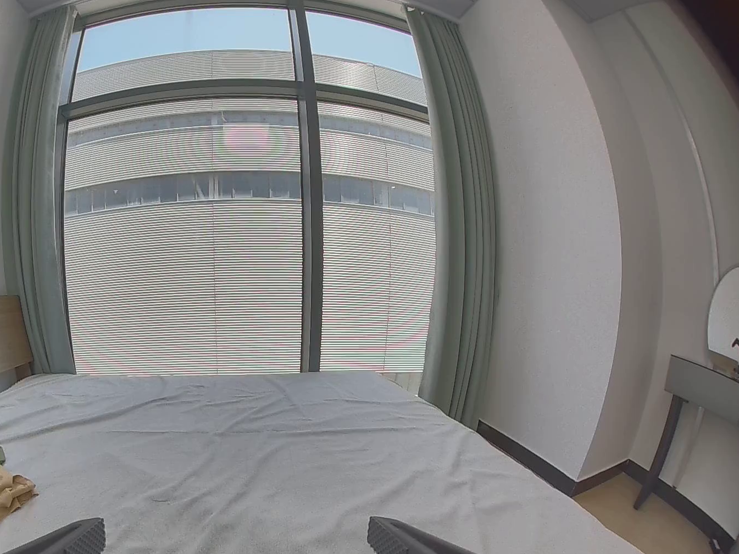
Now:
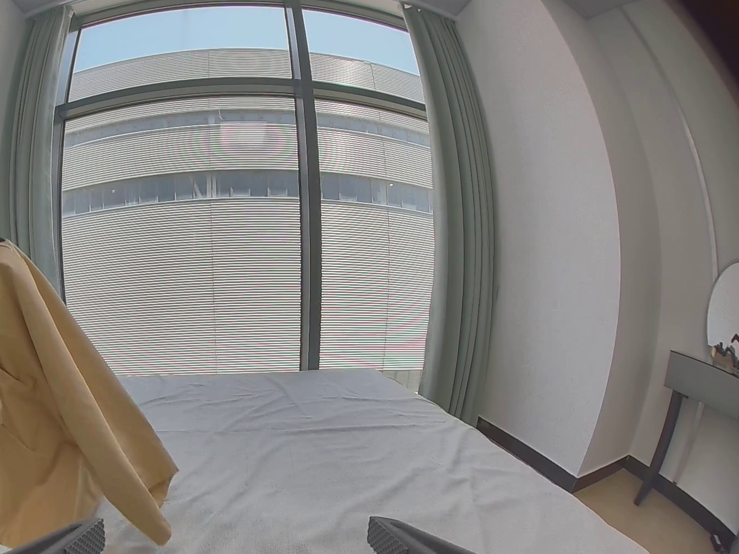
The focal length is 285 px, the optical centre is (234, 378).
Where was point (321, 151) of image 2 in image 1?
[323, 153]
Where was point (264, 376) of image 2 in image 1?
[265, 378]
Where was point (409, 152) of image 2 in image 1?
[412, 155]
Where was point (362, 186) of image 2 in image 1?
[364, 188]
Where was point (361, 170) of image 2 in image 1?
[363, 173]
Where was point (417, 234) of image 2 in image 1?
[419, 238]
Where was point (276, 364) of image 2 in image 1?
[277, 366]
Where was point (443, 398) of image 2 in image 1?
[443, 401]
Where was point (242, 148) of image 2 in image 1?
[244, 150]
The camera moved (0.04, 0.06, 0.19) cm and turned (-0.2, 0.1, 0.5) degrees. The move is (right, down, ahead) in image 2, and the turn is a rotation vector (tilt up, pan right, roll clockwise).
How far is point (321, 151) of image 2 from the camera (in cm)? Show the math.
Same point in image 1: (323, 153)
Lens distortion: too large to triangulate
Estimated depth ≈ 124.9 cm
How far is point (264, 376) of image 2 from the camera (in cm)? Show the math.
Same point in image 1: (265, 378)
Lens distortion: small
With the camera's turn undone = (265, 378) rotated by (0.2, -0.1, -0.5) degrees = (264, 377)
Disparity in y = 377 − 376 = 1 px, too small to triangulate
Estimated depth ≈ 137.7 cm
